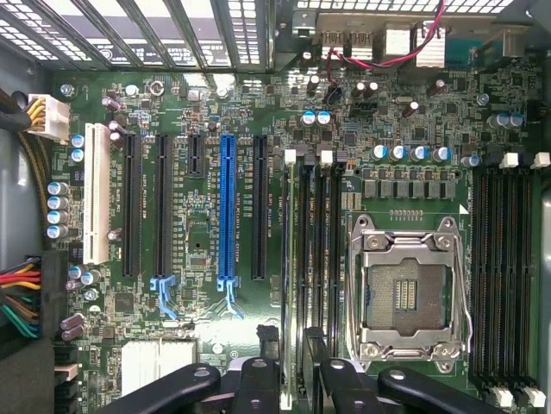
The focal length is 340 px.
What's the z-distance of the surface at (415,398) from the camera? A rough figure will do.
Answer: 83 mm.
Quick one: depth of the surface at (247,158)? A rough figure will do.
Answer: 221 mm.
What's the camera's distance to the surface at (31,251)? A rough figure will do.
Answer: 208 mm.
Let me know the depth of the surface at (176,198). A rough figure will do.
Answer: 220 mm.
